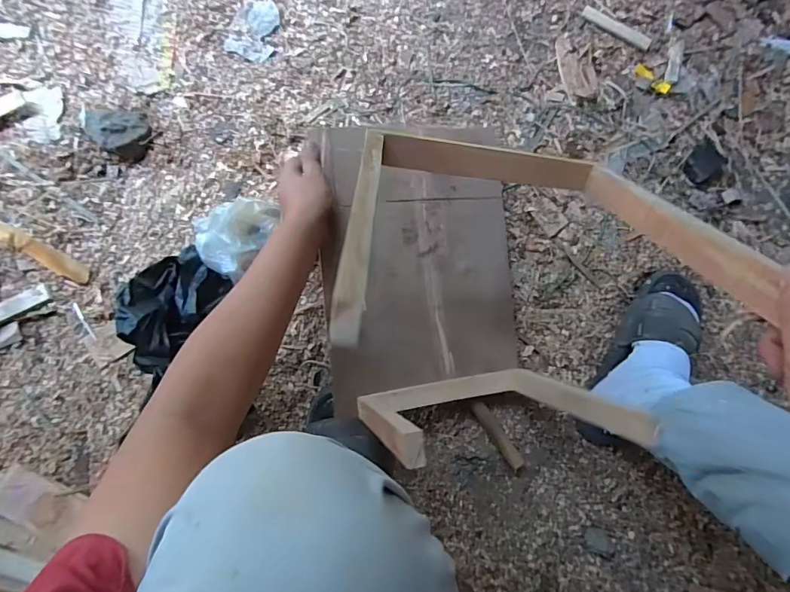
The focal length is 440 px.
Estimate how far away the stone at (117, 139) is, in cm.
69.2
